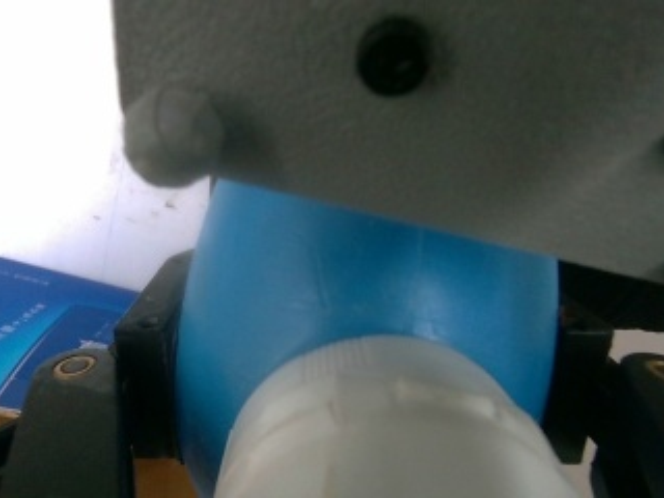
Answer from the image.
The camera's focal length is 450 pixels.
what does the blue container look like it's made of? Smooth plastic, by the look of it
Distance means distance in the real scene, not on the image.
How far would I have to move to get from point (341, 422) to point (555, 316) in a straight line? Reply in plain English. Around 5 cm, point to point.
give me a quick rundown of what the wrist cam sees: A blue bottle-like container with a whitish cap sits between two black gripper fingers, seen from very close. A grey textured part with a dark screw hole covers the top of the frame. There's a bright white surface and a printed blue item off to the left.
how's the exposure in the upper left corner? It's blown out to nearly pure white there.
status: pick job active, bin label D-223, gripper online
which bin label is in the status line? The bin label is D-223.
